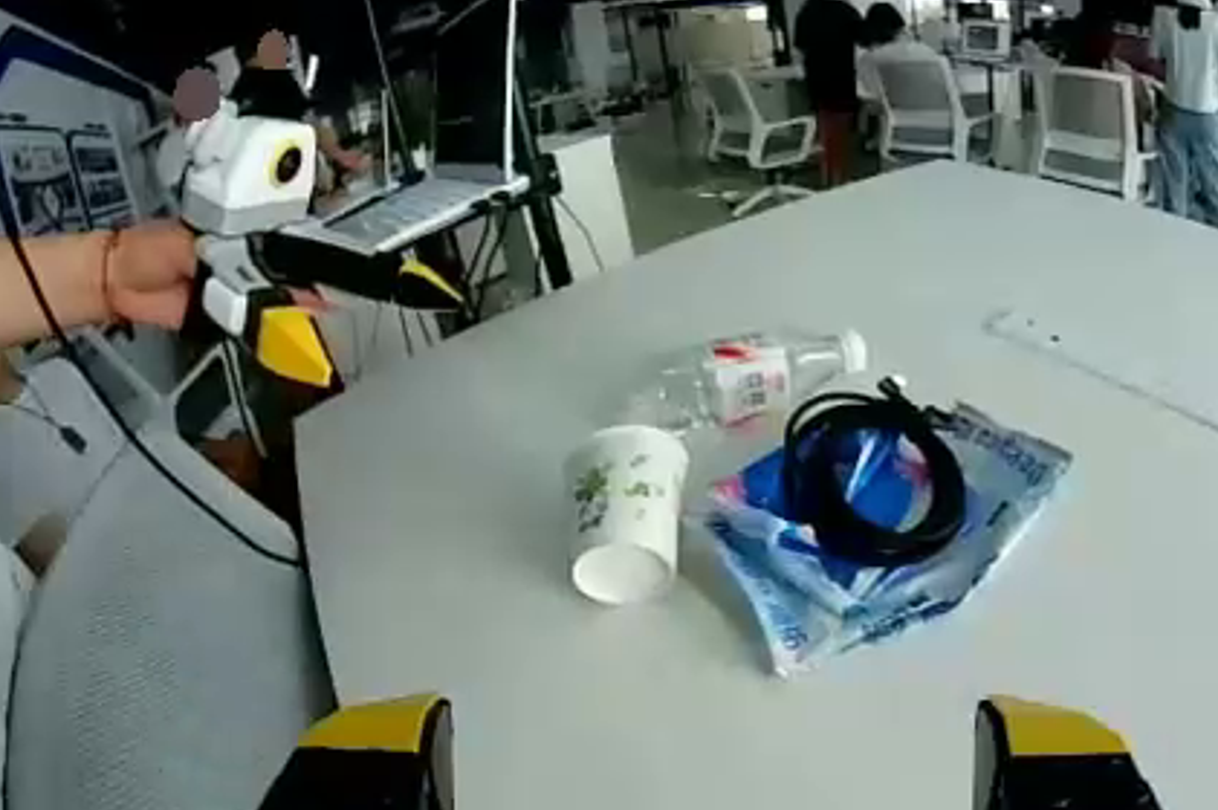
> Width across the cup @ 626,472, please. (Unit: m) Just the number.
0.056
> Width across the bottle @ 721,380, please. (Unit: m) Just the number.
0.056
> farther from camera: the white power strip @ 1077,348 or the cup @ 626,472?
white power strip
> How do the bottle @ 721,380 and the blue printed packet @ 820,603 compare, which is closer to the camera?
blue printed packet
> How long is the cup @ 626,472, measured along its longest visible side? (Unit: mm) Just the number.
97
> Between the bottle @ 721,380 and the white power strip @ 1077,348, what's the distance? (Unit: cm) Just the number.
31.6
